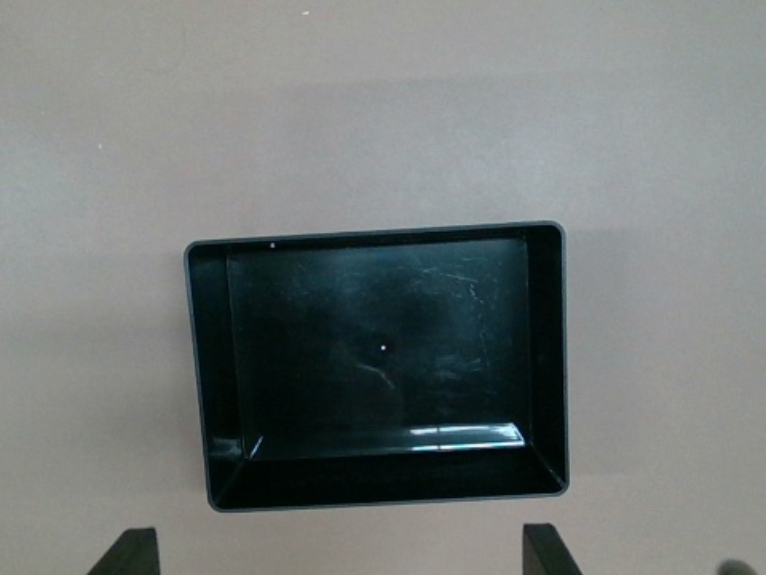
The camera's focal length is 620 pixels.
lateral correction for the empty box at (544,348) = right
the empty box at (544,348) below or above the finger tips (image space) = above
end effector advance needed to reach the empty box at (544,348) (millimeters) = 413
